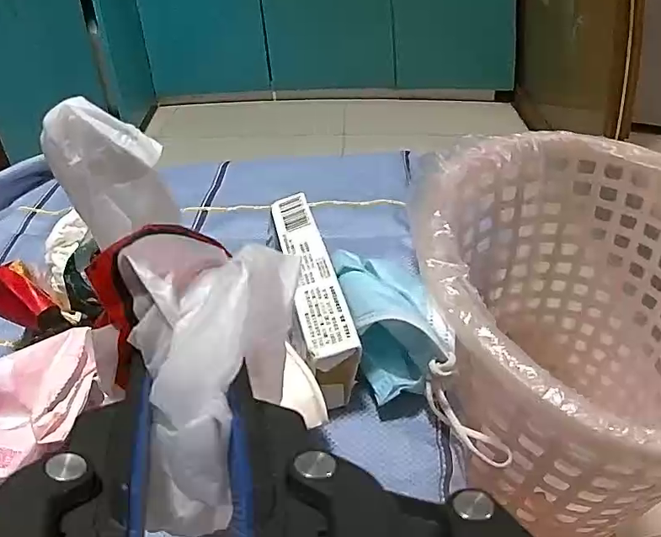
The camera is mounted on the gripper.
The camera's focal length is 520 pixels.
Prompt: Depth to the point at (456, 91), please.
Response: ~1.668 metres

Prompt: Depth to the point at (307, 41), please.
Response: ~1.585 metres

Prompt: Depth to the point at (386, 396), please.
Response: ~0.236 metres

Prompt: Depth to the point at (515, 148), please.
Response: ~0.360 metres

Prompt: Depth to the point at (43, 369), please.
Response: ~0.203 metres

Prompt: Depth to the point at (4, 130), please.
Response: ~0.893 metres

